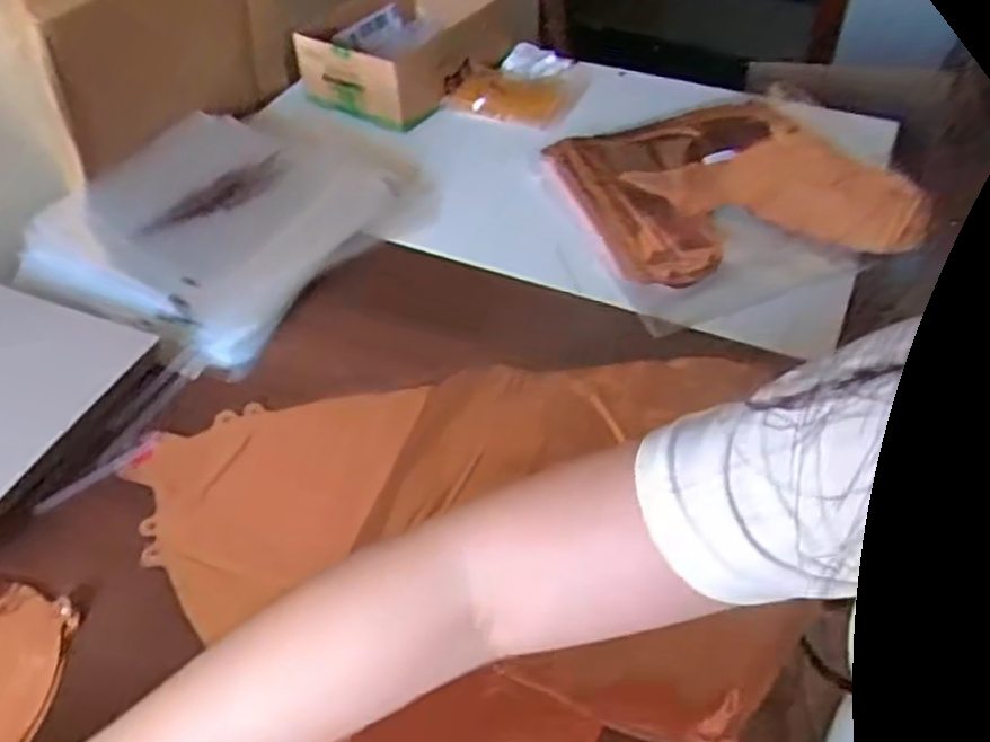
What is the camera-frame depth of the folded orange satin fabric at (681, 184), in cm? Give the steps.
Edges: (592, 229), (908, 177)
True size across the line of sight ≈ 28.9 cm
Size in pixels = sqrt((908 - 592)^2 + (229 - 177)^2) = 320 px
Focal length ≈ 830 px
Depth = focal length * true size / size in pixels = 830 * 28.9 / 320 = 75.0 cm
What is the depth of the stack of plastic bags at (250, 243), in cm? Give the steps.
Edges: (14, 286), (434, 193)
True size across the line of sight ≈ 36.0 cm
Size in pixels = sqrt((434 - 14)^2 + (286 - 193)^2) = 430 px
Depth = focal length * true size / size in pixels = 830 * 36.0 / 430 = 69.5 cm
